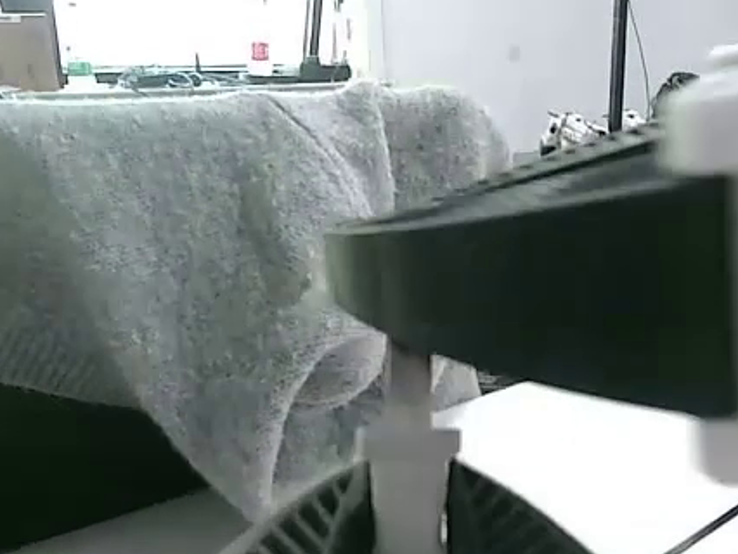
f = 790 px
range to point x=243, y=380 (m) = 0.372
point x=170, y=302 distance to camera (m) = 0.383
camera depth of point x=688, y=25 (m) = 2.935
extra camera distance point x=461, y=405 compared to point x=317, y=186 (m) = 0.109
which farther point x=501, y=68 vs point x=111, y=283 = point x=501, y=68
